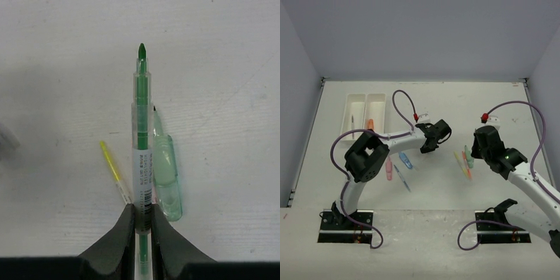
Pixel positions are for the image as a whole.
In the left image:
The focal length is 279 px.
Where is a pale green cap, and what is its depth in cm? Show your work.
Location: (165, 175)
Opposite edges: (155, 109), (172, 221)
Apparent size = sqrt((172 - 155)^2 + (221 - 109)^2) = 113 px
Physical size ≈ 11.1 cm
Distance from the camera = focal length * physical size / apparent size = 279 * 11.1 / 113 = 27.4 cm
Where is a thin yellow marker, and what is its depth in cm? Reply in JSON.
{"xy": [114, 170], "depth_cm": 28.2}
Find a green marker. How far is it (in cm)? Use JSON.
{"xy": [140, 132], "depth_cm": 13.3}
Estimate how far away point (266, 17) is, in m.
0.265
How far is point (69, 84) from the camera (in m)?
0.291
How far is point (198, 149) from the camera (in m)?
0.276
